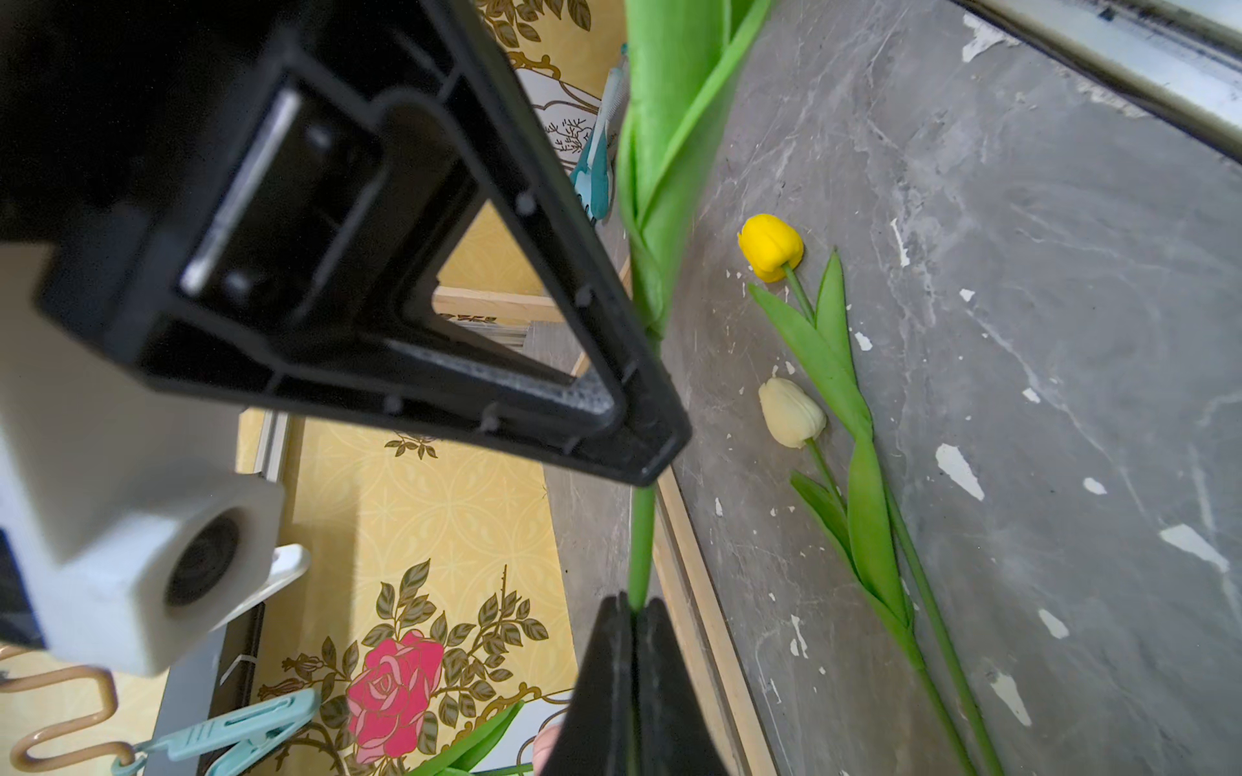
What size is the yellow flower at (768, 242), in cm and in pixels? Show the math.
Physical size ≈ 3.8 cm
Opposite edges: (751, 218), (785, 266)
Size in pixels = √((785 - 751)² + (266 - 218)²) = 59 px
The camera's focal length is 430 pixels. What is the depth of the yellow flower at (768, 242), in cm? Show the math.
Distance = focal length × physical size / size in pixels = 430 × 3.8 / 59 = 27.7 cm
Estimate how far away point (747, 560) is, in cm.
33.0
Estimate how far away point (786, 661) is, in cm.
29.7
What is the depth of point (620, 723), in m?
0.062
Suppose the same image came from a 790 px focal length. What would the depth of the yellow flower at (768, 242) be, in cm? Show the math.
Distance = focal length × physical size / size in pixels = 790 × 3.8 / 59 = 50.9 cm
